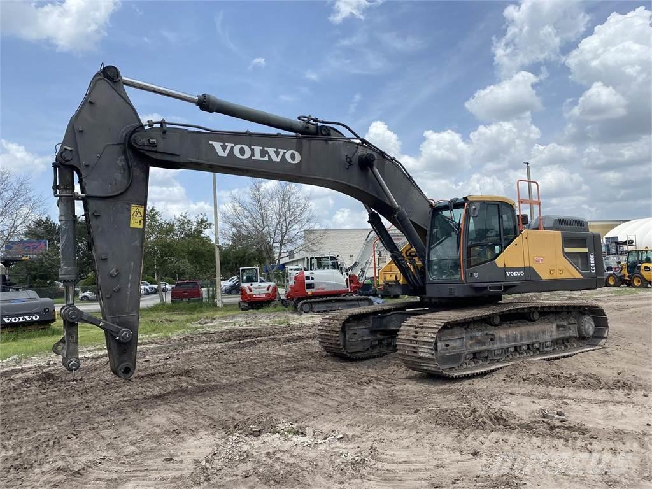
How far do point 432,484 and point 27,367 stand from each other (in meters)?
8.67

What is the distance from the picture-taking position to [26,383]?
314 inches

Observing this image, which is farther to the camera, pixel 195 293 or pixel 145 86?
pixel 195 293

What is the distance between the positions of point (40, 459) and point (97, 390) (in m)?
2.55

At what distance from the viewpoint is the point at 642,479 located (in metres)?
4.00

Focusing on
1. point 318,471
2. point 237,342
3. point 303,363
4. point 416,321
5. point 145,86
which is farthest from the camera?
point 237,342

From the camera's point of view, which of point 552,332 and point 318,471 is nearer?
point 318,471

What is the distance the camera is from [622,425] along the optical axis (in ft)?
17.2

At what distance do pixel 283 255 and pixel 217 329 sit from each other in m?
21.0

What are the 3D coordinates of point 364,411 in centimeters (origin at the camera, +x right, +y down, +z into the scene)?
(46, 200, 590)

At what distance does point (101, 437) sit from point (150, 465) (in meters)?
1.14

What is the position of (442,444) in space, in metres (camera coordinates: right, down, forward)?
(1.13, 1.95, 4.79)

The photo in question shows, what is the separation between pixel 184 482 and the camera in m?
4.11

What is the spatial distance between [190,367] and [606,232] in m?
58.3

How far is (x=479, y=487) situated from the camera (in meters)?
3.87

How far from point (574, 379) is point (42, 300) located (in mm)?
14017

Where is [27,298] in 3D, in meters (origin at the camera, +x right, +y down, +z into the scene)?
(-9.00, 1.62, 14.87)

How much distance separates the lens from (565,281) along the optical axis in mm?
8734

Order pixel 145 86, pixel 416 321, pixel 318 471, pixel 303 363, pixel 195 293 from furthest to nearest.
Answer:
pixel 195 293 > pixel 303 363 > pixel 416 321 > pixel 145 86 > pixel 318 471

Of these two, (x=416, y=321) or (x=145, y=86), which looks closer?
(x=145, y=86)

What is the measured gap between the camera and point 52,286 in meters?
43.6

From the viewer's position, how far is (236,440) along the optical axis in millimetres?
5016

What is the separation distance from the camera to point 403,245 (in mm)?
9242
